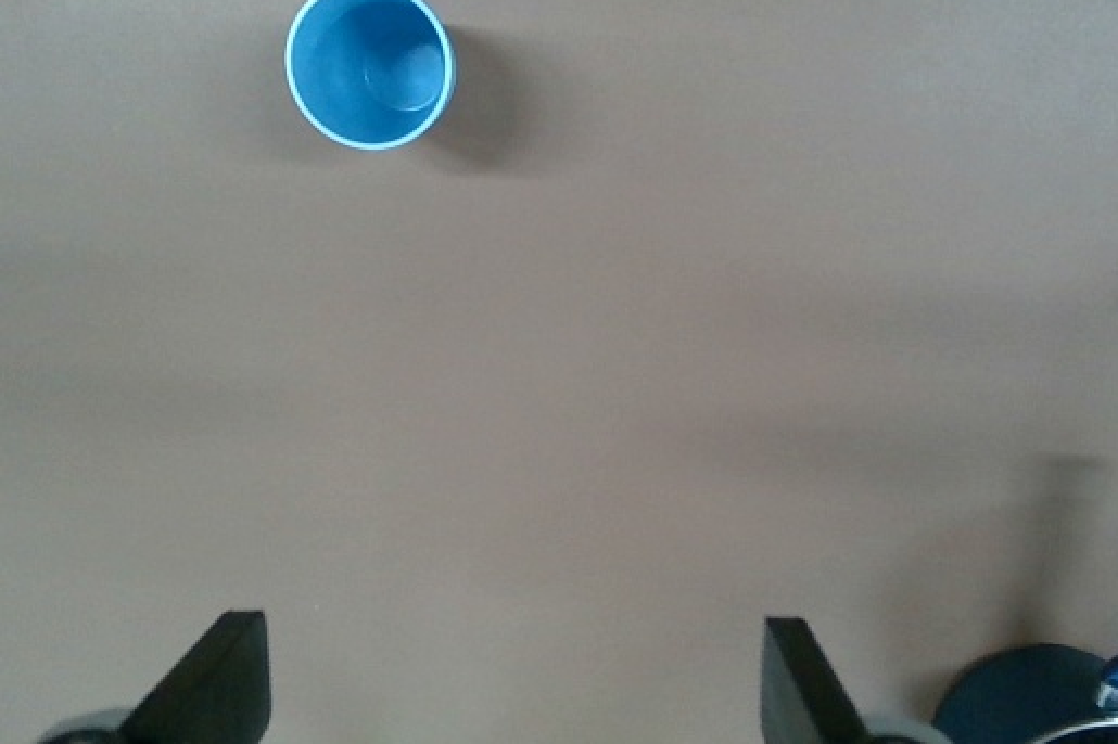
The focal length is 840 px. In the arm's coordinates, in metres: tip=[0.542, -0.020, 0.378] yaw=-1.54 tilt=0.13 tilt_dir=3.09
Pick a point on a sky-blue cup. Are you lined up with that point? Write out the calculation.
Sky-blue cup: pixel (367, 55)
Where the gripper would land: (561, 275)
Error right in the picture ≈ -0.112 m
Error up in the picture ≈ 0.136 m
Picture right, in the arm's axes = (cos(yaw), sin(yaw)) = (cos(-1.54), sin(-1.54)) = (0.031, -1.000)
Picture up, in the arm's axes = (-sin(yaw), cos(yaw)) = (1.000, 0.031)
Move = error right × picture right + error up × picture up = -0.112 × (0.031, -1.000) + 0.136 × (1.000, 0.031) = (0.133, 0.116) m
New position = tip + move = (0.542, -0.020) + (0.133, 0.116) = (0.675, 0.096) m
Length of the move = √(0.133² + 0.116²) = 0.176 m
Lined up (within 0.02 m)? 0.176 ≥ 0.02, so no
